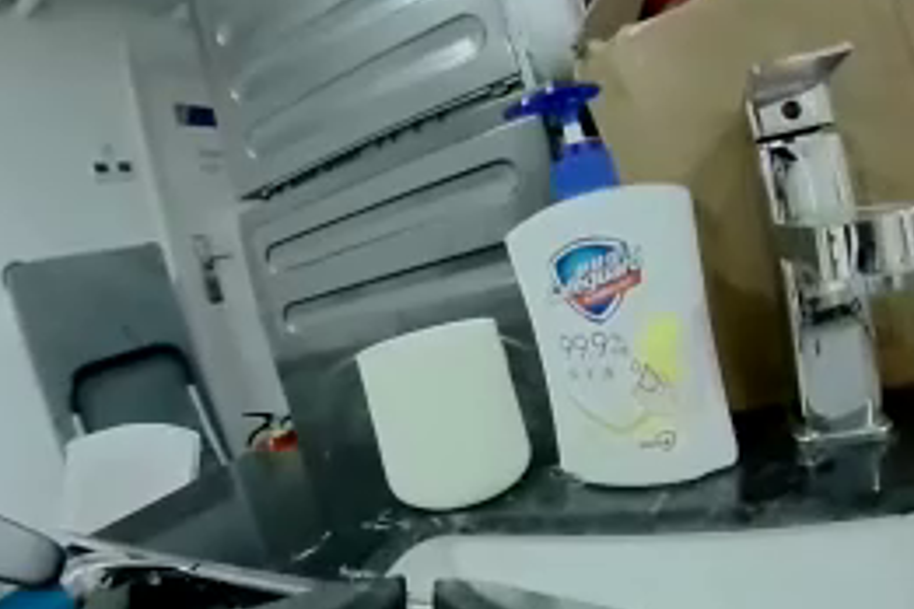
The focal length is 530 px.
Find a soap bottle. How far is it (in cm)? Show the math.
Position in the image: (621, 337)
Opposite edges: (528, 301), (700, 268)
Size in pixels = √((700 - 528)² + (301 - 268)²) = 175 px
Actual size ≈ 8.4 cm
Depth = focal length × actual size / size in pixels = 530 × 8.4 / 175 = 25.4 cm
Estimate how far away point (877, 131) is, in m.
0.206
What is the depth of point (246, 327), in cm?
270.0
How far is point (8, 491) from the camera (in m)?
1.586
